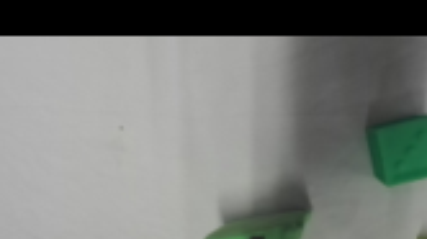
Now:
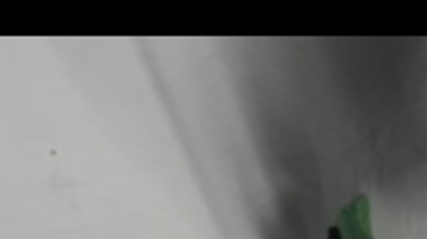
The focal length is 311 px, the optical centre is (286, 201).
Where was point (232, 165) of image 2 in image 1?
[225, 174]
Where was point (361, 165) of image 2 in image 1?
[294, 198]
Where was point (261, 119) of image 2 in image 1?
[250, 155]
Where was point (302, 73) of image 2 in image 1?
[279, 141]
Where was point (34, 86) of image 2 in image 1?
[130, 89]
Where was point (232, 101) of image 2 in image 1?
[238, 141]
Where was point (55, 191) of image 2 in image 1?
[110, 149]
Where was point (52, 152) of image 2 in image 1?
[120, 128]
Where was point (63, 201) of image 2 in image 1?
[112, 157]
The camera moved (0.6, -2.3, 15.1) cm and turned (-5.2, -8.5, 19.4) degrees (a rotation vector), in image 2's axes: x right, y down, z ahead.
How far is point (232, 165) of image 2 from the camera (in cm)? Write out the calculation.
Same point in image 1: (225, 174)
Lens distortion: small
Corrected for the turn = (225, 174) rotated by (5.2, 8.5, -19.4) degrees = (261, 161)
Parallax in x = 261 − 232 = 29 px
Pixels from centre = 261 − 286 = -25 px
Depth = (focal length × move right − pixels from centre × move ahead) / parallax = (311 × 0.6 − (-25) × 15.1) / 29 = (186.6 − (-377.5)) / 29 = 564.1 / 29 = 19.5 cm
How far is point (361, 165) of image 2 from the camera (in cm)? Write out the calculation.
Same point in image 1: (294, 198)
Lens distortion: small
Corrected for the turn = (294, 198) rotated by (5.2, 8.5, -19.4) degrees = (334, 160)
Parallax in x = 334 − 361 = -27 px
Pixels from centre = 334 − 286 = 48 px
Depth = (focal length × move right − pixels from centre × move ahead) / parallax = (311 × 0.6 − 48 × 15.1) / (-27) = (186.6 − 724.8) / (-27) = -538.2 / (-27) = 19.9 cm
